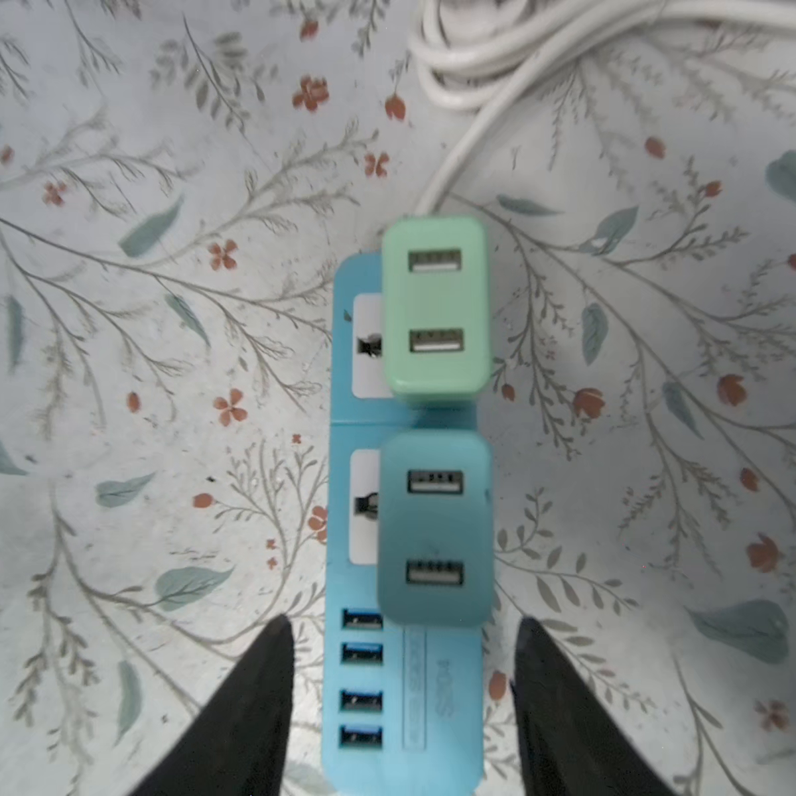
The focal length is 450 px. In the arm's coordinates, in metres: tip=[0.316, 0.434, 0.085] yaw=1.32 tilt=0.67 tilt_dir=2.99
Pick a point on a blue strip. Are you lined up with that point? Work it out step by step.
Blue strip: pixel (439, 745)
Going straight down, the gripper lands at: (400, 640)
Error right in the image ≈ 0.008 m
Error up in the image ≈ -0.035 m
Image right, in the arm's axes = (cos(yaw), sin(yaw)) = (cos(1.32), sin(1.32)) = (0.248, 0.969)
Image up, in the arm's axes = (-sin(yaw), cos(yaw)) = (-0.969, 0.248)
Move = error right * image right + error up * image up = 0.008 * (0.248, 0.969) + (-0.035) * (-0.969, 0.248) = (0.036, -0.001) m
Target = tip + move = (0.316, 0.434) + (0.036, -0.001) = (0.352, 0.433) m
Length of the move = sqrt(0.036^2 + (-0.001)^2) = 0.036 m
Lined up (within 0.02 m)? 0.036 >= 0.02, so no
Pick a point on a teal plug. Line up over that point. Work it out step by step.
Teal plug: pixel (434, 528)
Going straight down, the gripper lands at: (400, 640)
Error right in the image ≈ 0.008 m
Error up in the image ≈ 0.022 m
Image right, in the arm's axes = (cos(yaw), sin(yaw)) = (cos(1.32), sin(1.32)) = (0.248, 0.969)
Image up, in the arm's axes = (-sin(yaw), cos(yaw)) = (-0.969, 0.248)
Move = error right * image right + error up * image up = 0.008 * (0.248, 0.969) + 0.022 * (-0.969, 0.248) = (-0.019, 0.013) m
Target = tip + move = (0.316, 0.434) + (-0.019, 0.013) = (0.297, 0.447) m
Length of the move = sqrt((-0.019)^2 + 0.013^2) = 0.023 m
Lined up to begin with (within 0.02 m)? 0.023 >= 0.02, so no
